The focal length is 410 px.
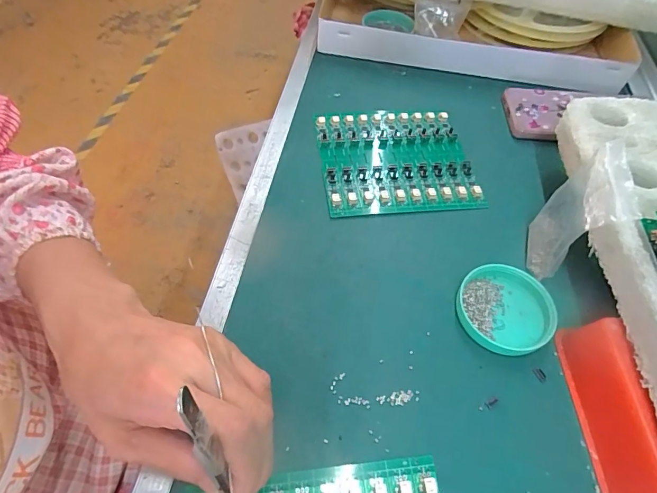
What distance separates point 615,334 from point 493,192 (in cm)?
16.1

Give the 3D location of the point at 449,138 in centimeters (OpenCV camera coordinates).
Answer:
(12.0, -10.6, 40.4)

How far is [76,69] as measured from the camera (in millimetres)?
1769

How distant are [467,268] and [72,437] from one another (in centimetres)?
33.0

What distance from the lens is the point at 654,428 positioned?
21.9 cm

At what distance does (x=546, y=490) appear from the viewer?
233mm

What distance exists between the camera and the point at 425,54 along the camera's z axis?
1.505 feet

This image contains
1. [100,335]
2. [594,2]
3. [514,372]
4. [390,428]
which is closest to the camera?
[100,335]

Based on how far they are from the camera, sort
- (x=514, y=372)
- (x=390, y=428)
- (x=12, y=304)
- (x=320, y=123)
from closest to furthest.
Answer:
(x=390, y=428) < (x=514, y=372) < (x=12, y=304) < (x=320, y=123)

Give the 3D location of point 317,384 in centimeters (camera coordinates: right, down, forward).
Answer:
(-0.7, 8.8, 26.1)

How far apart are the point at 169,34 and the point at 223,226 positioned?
1.212 meters

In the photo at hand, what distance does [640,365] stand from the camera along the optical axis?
0.232 metres

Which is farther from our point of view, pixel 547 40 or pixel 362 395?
pixel 547 40

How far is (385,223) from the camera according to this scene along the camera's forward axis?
0.343m

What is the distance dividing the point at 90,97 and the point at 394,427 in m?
1.964

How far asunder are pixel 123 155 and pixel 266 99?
615 mm

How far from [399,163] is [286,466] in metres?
0.263

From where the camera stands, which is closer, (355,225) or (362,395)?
(362,395)

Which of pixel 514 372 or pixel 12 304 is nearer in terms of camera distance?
pixel 514 372

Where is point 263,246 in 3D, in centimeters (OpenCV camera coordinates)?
(-5.1, 0.0, 31.9)

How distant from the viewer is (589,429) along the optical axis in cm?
25.3

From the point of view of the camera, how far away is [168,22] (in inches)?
77.98

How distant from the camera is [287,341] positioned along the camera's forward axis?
27.5 cm
